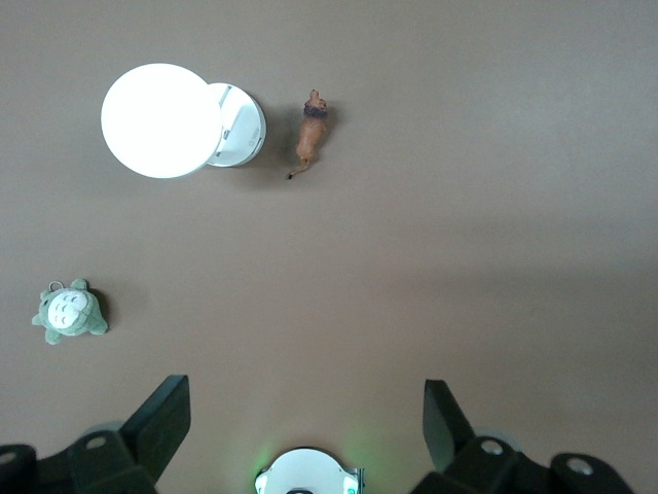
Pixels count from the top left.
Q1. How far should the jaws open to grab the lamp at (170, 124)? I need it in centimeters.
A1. about 10.8 centimeters

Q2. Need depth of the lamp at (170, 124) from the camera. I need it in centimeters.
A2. about 39.7 centimeters

